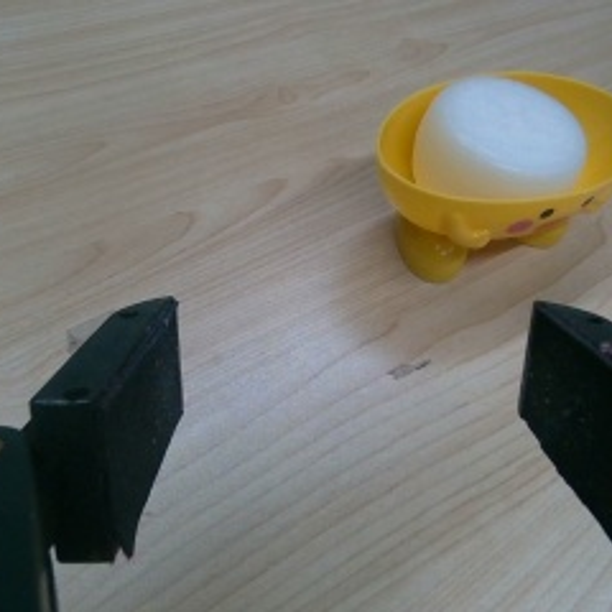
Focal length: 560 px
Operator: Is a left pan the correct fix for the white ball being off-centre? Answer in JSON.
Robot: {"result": "no"}
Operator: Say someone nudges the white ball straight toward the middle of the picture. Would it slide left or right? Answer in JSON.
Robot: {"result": "left"}
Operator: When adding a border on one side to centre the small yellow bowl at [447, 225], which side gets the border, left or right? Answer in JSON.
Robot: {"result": "right"}
